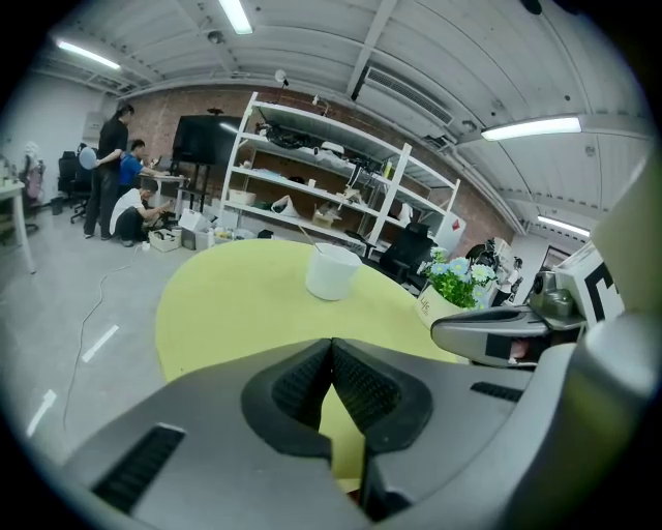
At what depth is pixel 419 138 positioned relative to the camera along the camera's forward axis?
215.5cm

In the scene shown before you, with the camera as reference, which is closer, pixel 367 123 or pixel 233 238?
pixel 233 238

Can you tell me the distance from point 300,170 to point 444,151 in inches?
106.88

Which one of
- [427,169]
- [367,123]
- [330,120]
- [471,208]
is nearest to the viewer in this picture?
[330,120]

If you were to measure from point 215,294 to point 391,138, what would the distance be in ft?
10.905

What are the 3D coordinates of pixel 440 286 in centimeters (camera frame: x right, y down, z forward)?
(25.7, 5.6, 32.0)

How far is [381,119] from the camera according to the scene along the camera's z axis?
2.053m

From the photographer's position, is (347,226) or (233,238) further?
(347,226)

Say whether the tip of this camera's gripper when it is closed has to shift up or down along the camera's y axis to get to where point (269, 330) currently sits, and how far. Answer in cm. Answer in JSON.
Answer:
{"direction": "down", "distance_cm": 4.4}

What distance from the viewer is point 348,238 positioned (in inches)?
83.32

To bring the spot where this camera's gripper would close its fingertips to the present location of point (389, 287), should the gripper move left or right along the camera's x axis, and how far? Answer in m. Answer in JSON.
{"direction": "right", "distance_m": 0.191}

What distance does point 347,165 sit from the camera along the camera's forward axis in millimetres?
1739

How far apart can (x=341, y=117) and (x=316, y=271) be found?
3.071m

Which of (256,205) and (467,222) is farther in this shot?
(467,222)

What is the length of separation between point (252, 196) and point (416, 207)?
281.3 centimetres

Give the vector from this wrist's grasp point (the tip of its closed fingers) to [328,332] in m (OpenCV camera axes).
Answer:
(-0.010, 0.061, 0.131)

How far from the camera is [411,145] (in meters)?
2.335

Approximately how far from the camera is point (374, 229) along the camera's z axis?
2059 millimetres

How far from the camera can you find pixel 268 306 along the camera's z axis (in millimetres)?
247

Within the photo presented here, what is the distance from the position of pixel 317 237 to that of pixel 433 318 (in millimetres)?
2518

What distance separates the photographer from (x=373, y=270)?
0.615m

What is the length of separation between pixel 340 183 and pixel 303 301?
260.3 cm

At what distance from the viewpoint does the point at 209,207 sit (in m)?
2.359

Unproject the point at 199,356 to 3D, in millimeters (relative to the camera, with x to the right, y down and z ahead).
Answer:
(-146, 106, 129)

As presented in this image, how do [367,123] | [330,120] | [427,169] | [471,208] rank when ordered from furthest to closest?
[471,208]
[367,123]
[427,169]
[330,120]

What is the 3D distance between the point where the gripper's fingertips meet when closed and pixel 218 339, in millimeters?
161

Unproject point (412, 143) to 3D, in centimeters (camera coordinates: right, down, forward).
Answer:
(154.2, -222.9, 232.0)
